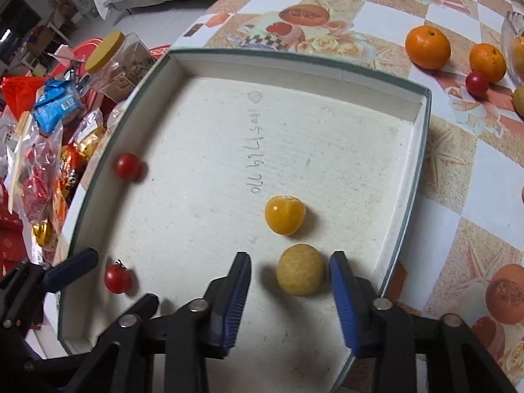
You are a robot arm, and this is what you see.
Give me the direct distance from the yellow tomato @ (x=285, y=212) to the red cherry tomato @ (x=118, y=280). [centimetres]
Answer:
13.3 cm.
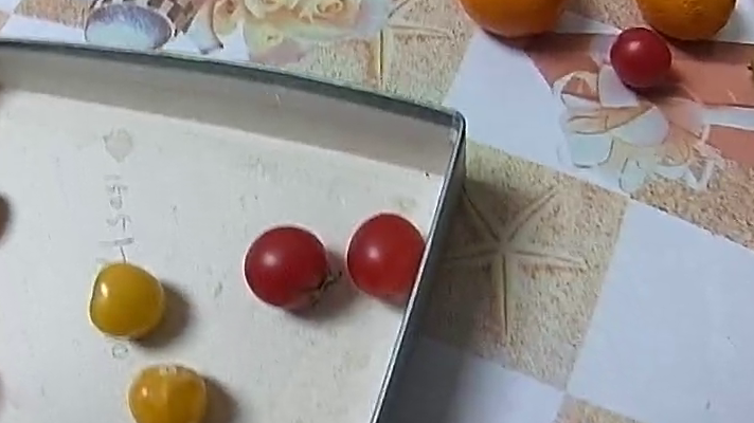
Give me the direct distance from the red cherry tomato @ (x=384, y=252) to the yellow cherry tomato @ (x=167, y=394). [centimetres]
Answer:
6.9 cm.
